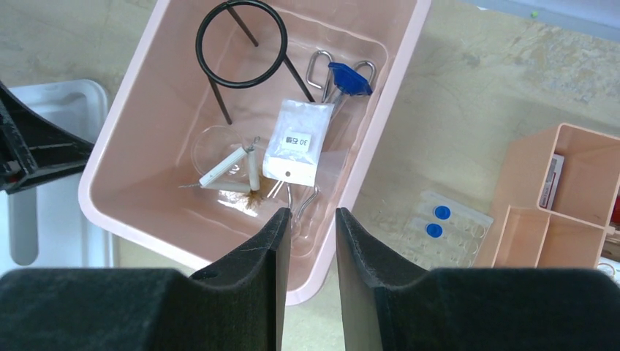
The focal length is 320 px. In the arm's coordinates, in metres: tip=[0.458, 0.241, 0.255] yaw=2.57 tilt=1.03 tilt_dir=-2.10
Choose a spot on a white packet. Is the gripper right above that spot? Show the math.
White packet: at (298, 142)
Where the gripper would land: (328, 218)
Error right in the image ≈ -0.030 m
Error up in the image ≈ 0.077 m
Image right, in the arm's axes = (cos(yaw), sin(yaw)) = (cos(2.57), sin(2.57)) = (-0.841, 0.541)
Image up, in the arm's axes = (-sin(yaw), cos(yaw)) = (-0.541, -0.841)
Move = error right * image right + error up * image up = -0.030 * (-0.841, 0.541) + 0.077 * (-0.541, -0.841) = (-0.016, -0.081) m
Goal = tip + move = (0.458, 0.241) + (-0.016, -0.081) = (0.442, 0.160) m
Length of the move = sqrt((-0.016)^2 + (-0.081)^2) = 0.083 m
Lined up (within 0.02 m)? 0.083 >= 0.02, so no
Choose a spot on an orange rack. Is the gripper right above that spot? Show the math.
Orange rack: at (523, 183)
Where the gripper would land: (328, 218)
Error right in the image ≈ 0.199 m
Error up in the image ≈ 0.034 m
Image right, in the arm's axes = (cos(yaw), sin(yaw)) = (cos(2.57), sin(2.57)) = (-0.841, 0.541)
Image up, in the arm's axes = (-sin(yaw), cos(yaw)) = (-0.541, -0.841)
Move = error right * image right + error up * image up = 0.199 * (-0.841, 0.541) + 0.034 * (-0.541, -0.841) = (-0.186, 0.079) m
Goal = tip + move = (0.458, 0.241) + (-0.186, 0.079) = (0.272, 0.320) m
Length of the move = sqrt((-0.186)^2 + 0.079^2) = 0.202 m
Lined up (within 0.02 m)? 0.202 >= 0.02, so no
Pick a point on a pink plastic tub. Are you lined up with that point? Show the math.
Pink plastic tub: at (131, 146)
Where the gripper would land: (328, 218)
Error right in the image ≈ -0.171 m
Error up in the image ≈ 0.061 m
Image right, in the arm's axes = (cos(yaw), sin(yaw)) = (cos(2.57), sin(2.57)) = (-0.841, 0.541)
Image up, in the arm's axes = (-sin(yaw), cos(yaw)) = (-0.541, -0.841)
Move = error right * image right + error up * image up = -0.171 * (-0.841, 0.541) + 0.061 * (-0.541, -0.841) = (0.111, -0.144) m
Goal = tip + move = (0.458, 0.241) + (0.111, -0.144) = (0.569, 0.097) m
Length of the move = sqrt(0.111^2 + (-0.144)^2) = 0.182 m
Lined up (within 0.02 m)? 0.182 >= 0.02, so no
